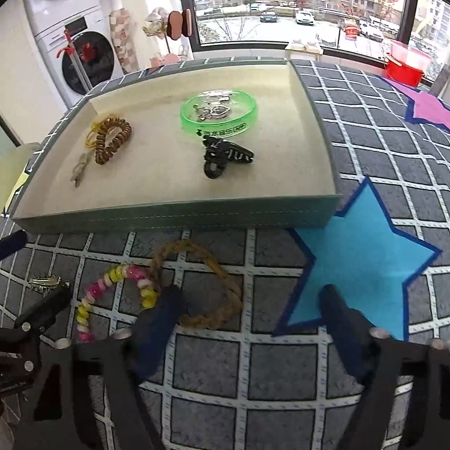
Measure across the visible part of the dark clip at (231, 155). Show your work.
True size ≈ 3.6 cm
Edge pixels: (204, 157), (253, 155)
Apparent size = √((253 - 204)² + (157 - 155)²) = 49 px
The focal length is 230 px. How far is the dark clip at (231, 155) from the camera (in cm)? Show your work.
Depth = focal length · true size / apparent size = 230 · 3.6 / 49 = 16.9 cm
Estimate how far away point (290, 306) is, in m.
0.121
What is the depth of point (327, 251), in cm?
13.5
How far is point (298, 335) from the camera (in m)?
0.112
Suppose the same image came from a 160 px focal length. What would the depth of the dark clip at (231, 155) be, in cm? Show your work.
Depth = focal length · true size / apparent size = 160 · 3.6 / 49 = 11.8 cm
